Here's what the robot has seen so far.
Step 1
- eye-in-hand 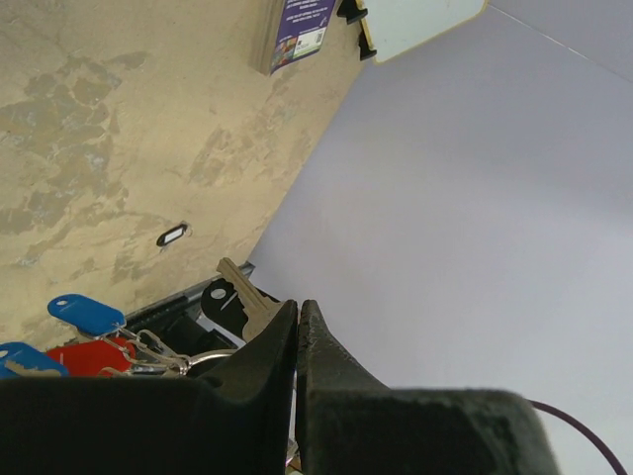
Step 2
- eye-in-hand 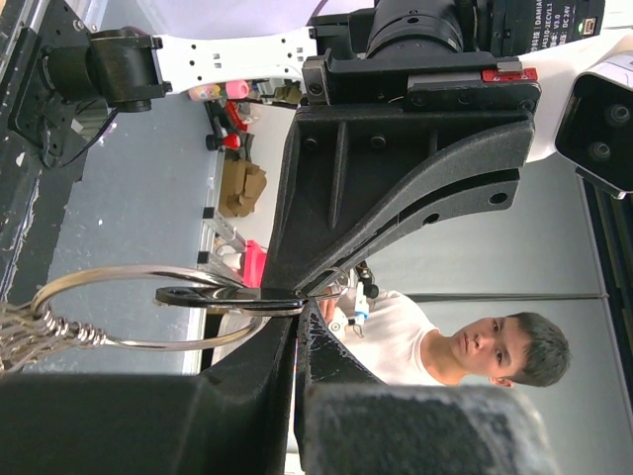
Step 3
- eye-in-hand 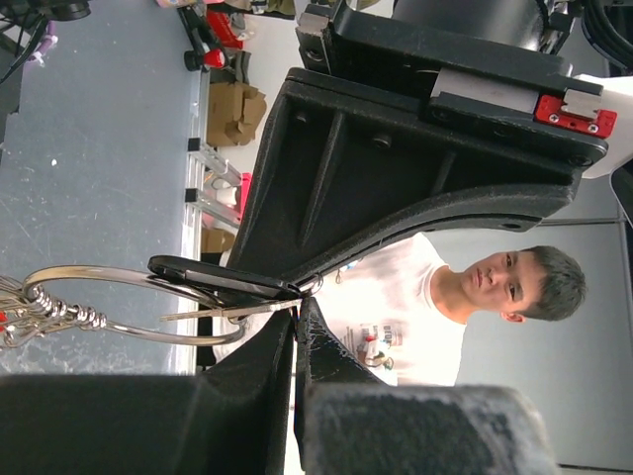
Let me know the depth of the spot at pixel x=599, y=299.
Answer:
Roughly 265 centimeters.
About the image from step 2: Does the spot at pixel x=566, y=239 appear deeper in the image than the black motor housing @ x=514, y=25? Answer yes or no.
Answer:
Yes.
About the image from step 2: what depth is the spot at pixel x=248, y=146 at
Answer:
Roughly 300 centimeters.
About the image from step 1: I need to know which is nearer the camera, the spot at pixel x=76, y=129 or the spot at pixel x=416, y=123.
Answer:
The spot at pixel x=76, y=129.
